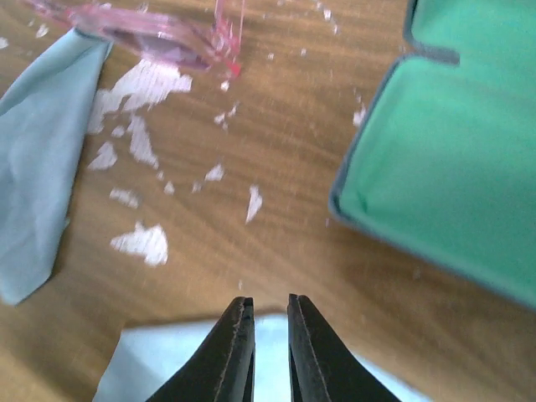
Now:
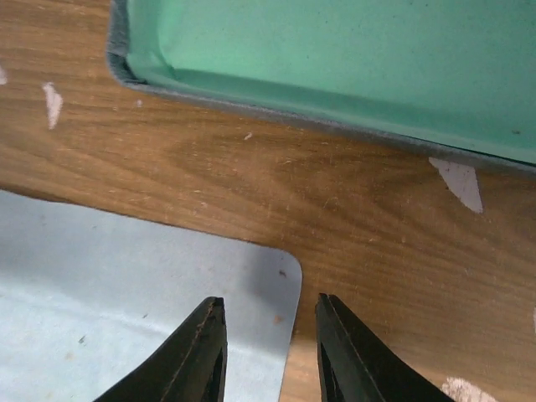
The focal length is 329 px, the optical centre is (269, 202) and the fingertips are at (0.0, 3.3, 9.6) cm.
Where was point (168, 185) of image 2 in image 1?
[334, 293]
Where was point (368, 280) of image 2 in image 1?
out of view
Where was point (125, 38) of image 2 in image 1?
[343, 182]
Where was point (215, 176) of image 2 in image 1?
[378, 297]
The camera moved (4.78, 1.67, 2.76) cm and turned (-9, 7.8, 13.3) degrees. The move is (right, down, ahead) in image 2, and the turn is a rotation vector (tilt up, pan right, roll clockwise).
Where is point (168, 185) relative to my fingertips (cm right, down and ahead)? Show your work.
Match in image 1: (334, 293)
Lens distortion: small
With the camera's turn undone = (334, 293) rotated by (9, -7.8, -13.3) degrees = (300, 227)
Parallax in x = 300 − 168 = 132 px
Pixels from centre = 300 − 269 = 31 px
Depth = (focal length × move right − pixels from centre × move ahead) / parallax = (329 × 4.78 − 31 × 2.76) / 132 = (1572.62 − 85.56) / 132 = 1487.06 / 132 = 11.3 cm
Right of the camera = (x − centre x) × depth / focal length = (168 − 269) × 11.3 / 329 = -3.5 cm
Down from the camera = (y − centre y) × depth / focal length = (185 − 202) × 11.3 / 329 = -0.6 cm
Offset = (right, down, depth) − fingertips = (-3.5, -0.6, 11.3) − (0.0, 3.3, 9.6) = (-3.5, -3.9, 1.7) cm
Would the fingertips close on that exact spot? no
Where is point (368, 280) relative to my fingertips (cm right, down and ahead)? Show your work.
Match in image 1: out of view, so can't triangulate
Depth ≈ 10.5 cm
Right of the camera = (x − centre x) × depth / focal length = (368 − 269) × 10.5 / 329 = 3.2 cm
Down from the camera = (y − centre y) × depth / focal length = (280 − 202) × 10.5 / 329 = 2.5 cm
Offset = (right, down, depth) − fingertips = (3.2, 2.5, 10.5) − (0.0, 3.3, 9.6) = (3.2, -0.8, 0.9) cm
Would the fingertips close on that exact spot? maybe
